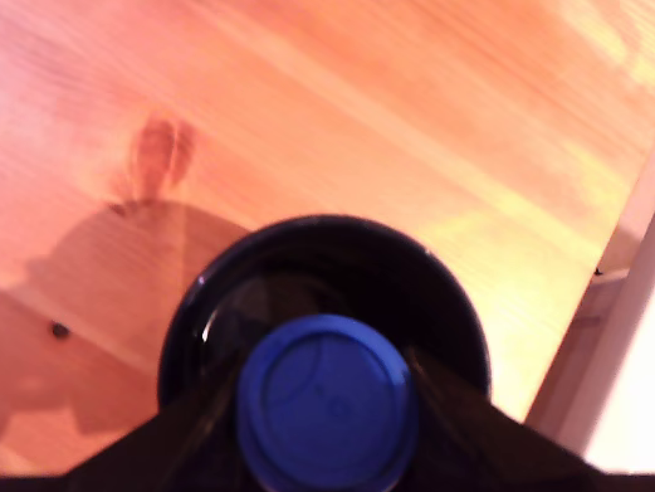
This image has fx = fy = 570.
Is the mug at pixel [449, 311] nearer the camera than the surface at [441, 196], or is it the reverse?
the mug at pixel [449, 311]
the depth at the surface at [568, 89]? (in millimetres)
272 millimetres
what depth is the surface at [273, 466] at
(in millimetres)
100 millimetres
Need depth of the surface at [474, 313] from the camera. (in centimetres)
15.0 centimetres
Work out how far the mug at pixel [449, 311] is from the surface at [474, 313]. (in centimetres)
0.8 centimetres
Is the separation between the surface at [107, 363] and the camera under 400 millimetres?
yes
